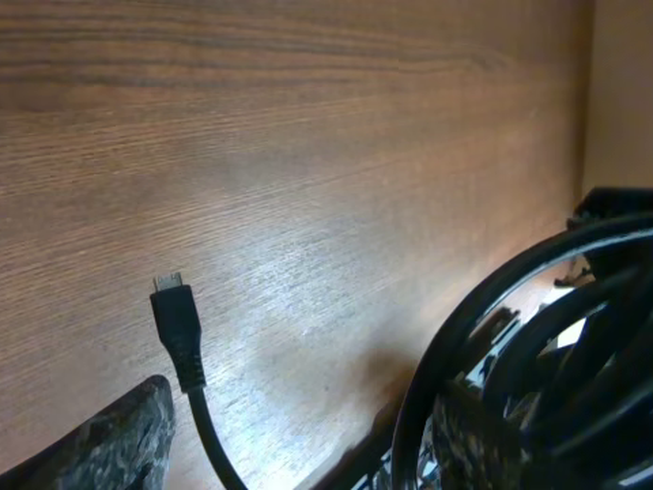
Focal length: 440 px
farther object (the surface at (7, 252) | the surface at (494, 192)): the surface at (494, 192)
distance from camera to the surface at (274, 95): 10.9 inches
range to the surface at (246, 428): 11.8 inches
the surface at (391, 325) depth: 16.3 inches
